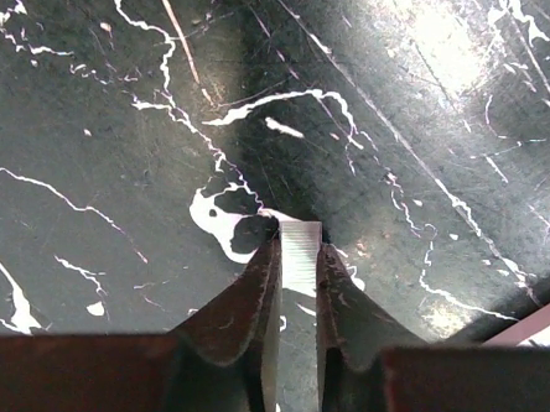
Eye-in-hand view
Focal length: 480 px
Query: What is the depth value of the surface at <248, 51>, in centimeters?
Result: about 12.4cm
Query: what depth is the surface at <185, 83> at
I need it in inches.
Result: about 5.1in
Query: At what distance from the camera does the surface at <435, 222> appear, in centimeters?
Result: about 14.5cm
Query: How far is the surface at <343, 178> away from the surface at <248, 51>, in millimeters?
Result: about 45mm
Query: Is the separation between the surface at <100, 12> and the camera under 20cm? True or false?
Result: true
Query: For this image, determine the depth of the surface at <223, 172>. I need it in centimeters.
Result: about 14.1cm
